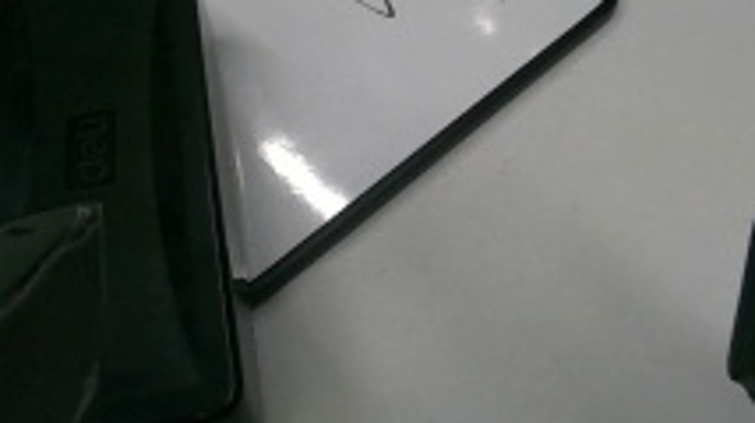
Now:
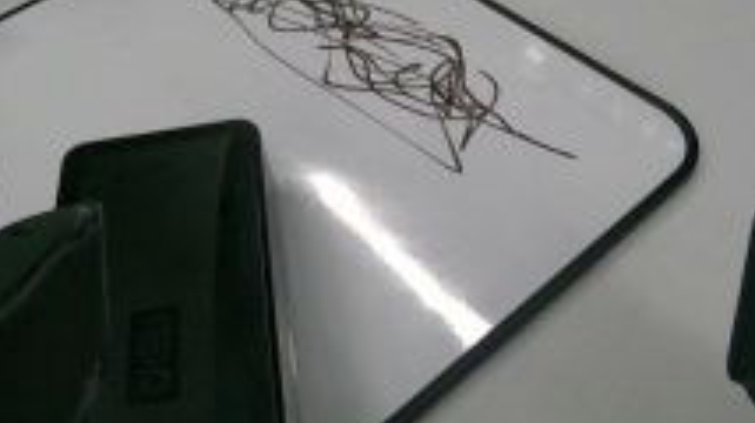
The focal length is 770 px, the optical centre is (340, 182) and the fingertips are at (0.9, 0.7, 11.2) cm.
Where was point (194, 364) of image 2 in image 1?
[131, 157]
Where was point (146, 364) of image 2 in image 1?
[83, 157]
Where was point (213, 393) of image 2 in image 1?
[151, 177]
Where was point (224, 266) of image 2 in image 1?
[158, 70]
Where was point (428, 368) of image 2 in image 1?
[365, 176]
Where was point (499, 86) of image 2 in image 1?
out of view
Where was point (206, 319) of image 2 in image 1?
[142, 118]
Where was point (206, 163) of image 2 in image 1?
out of view
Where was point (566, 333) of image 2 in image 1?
[497, 145]
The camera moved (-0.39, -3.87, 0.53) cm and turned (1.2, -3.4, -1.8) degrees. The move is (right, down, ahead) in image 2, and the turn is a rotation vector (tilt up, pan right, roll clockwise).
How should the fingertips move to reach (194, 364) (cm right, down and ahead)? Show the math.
Same point in image 1: (131, 157)
Lens distortion: small
Corrected for the turn = (131, 157) rotated by (-1.2, 3.4, 1.8) degrees = (180, 168)
Disparity in y = 168 - 364 = -196 px
Pixels from centre = 168 - 182 = -14 px
Depth = (focal length * move down - pixels from centre * move ahead) / disparity = (770 * (-3.87) - (-14) * 0.53) / (-196) = (-2979.9 - (-7.42)) / (-196) = -2972.48 / (-196) = 15.2 cm
Right of the camera = (x - centre x) * depth / focal length = (194 - 340) * 15.2 / 770 = -2.9 cm
Down from the camera = (y - centre y) * depth / focal length = (364 - 182) * 15.2 / 770 = 3.6 cm
Offset = (right, down, depth) - fingertips = (-2.9, 3.6, 15.2) - (0.9, 0.7, 11.2) = (-3.8, 2.9, 4.0) cm
Between the fingers? no
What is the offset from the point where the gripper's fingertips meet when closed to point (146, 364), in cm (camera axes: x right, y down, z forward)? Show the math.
Same point in image 1: (83, 157)
Lens distortion: small
Corrected for the turn = (83, 157) rotated by (-1.2, 3.4, 1.8) degrees = (134, 166)
Disparity in y = 166 - 364 = -198 px
Pixels from centre = 166 - 182 = -16 px
Depth = (focal length * move down - pixels from centre * move ahead) / disparity = (770 * (-3.87) - (-16) * 0.53) / (-198) = (-2979.9 - (-8.48)) / (-198) = -2971.42 / (-198) = 15.0 cm
Right of the camera = (x - centre x) * depth / focal length = (146 - 340) * 15.0 / 770 = -3.8 cm
Down from the camera = (y - centre y) * depth / focal length = (364 - 182) * 15.0 / 770 = 3.5 cm
Offset = (right, down, depth) - fingertips = (-3.8, 3.5, 15.0) - (0.9, 0.7, 11.2) = (-4.7, 2.8, 3.8) cm
Between the fingers? no
